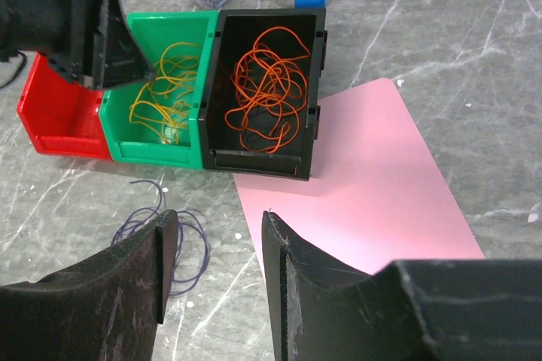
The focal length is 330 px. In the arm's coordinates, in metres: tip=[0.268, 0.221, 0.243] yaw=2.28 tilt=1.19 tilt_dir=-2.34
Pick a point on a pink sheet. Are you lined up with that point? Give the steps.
Pink sheet: at (366, 172)
Going straight down, the gripper lands at: (273, 257)
Offset right in the picture ≈ 0.108 m
Offset up in the picture ≈ 0.092 m
Picture right, in the arm's axes = (cos(yaw), sin(yaw)) = (cos(2.28), sin(2.28)) = (-0.651, 0.759)
Picture up, in the arm's axes = (-sin(yaw), cos(yaw)) = (-0.759, -0.651)
Move = offset right × picture right + offset up × picture up = 0.108 × (-0.651, 0.759) + 0.092 × (-0.759, -0.651) = (-0.140, 0.022) m
Goal = tip + move = (0.268, 0.221) + (-0.140, 0.022) = (0.128, 0.243) m
Distance to move = √((-0.140)² + 0.022²) = 0.142 m
Lined up (within 0.02 m)? 0.142 ≥ 0.02, so no
